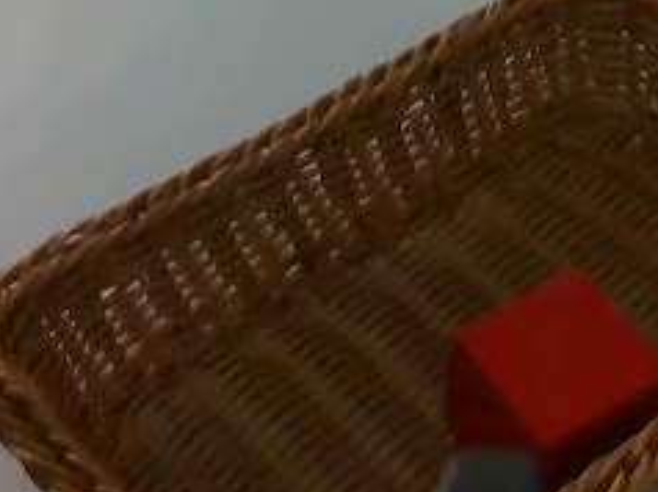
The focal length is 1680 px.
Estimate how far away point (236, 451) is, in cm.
54.0
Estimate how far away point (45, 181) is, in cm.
63.7
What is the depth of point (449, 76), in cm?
62.0
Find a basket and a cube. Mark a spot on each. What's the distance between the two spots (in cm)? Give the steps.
Basket: at (197, 203), depth ≈ 55.8 cm
Cube: at (554, 369), depth ≈ 50.2 cm
Offset across the image ≈ 12.6 cm
Depth offset = 55.8 - 50.2 = 5.6 cm
Distance = sqrt(offset across the image^2 + depth offset^2) = sqrt(12.6^2 + 5.6^2) = 13.8 cm
